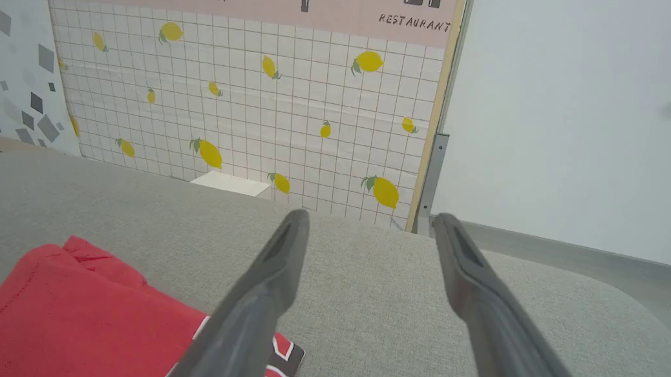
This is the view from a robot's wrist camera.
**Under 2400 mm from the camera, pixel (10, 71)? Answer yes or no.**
yes

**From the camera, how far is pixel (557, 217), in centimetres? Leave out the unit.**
98.6

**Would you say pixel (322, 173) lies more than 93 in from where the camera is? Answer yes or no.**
no

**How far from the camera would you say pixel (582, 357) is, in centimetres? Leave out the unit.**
27.0

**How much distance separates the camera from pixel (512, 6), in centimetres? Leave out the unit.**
80.8

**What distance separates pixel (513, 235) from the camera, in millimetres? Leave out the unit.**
1064

